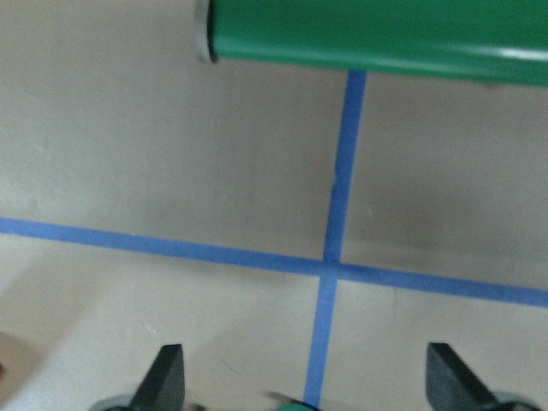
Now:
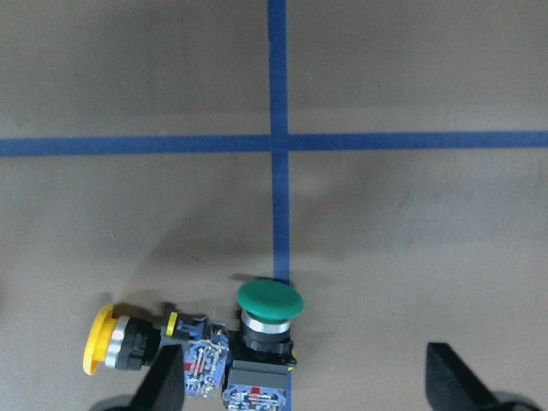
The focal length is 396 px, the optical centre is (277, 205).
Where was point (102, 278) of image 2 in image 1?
[138, 369]
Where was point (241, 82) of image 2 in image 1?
[300, 207]
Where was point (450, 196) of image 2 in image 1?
[503, 352]
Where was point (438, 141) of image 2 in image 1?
[497, 294]
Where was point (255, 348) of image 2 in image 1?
out of view
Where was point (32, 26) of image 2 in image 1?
[118, 131]
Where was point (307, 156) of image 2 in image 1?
[356, 287]
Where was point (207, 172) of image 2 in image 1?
[254, 287]
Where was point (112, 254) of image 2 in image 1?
[151, 348]
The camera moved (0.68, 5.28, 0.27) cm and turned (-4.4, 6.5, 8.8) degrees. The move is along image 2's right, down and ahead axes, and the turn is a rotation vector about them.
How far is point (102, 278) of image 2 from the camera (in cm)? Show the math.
In image 1: (138, 369)
Lens distortion: small
Without the rotation = (138, 369) rotated by (4.4, -6.5, -8.8) degrees = (116, 363)
Disparity in y = 363 − 278 = 85 px
Pixels from centre = 363 − 205 = 158 px
Depth = (focal length × move down − pixels from centre × move ahead) / disparity = (396 × 5.28 − 158 × 0.27) / 85 = (2090.88 − 42.66) / 85 = 2048.22 / 85 = 24.1 cm
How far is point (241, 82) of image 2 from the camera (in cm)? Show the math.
In image 1: (300, 207)
Lens distortion: small
Without the rotation = (300, 207) rotated by (4.4, -6.5, -8.8) degrees = (253, 177)
Disparity in y = 177 − 82 = 95 px
Pixels from centre = 177 − 205 = -28 px
Depth = (focal length × move down − pixels from centre × move ahead) / disparity = (396 × 5.28 − (-28) × 0.27) / 95 = (2090.88 − (-7.56)) / 95 = 2098.44 / 95 = 22.1 cm
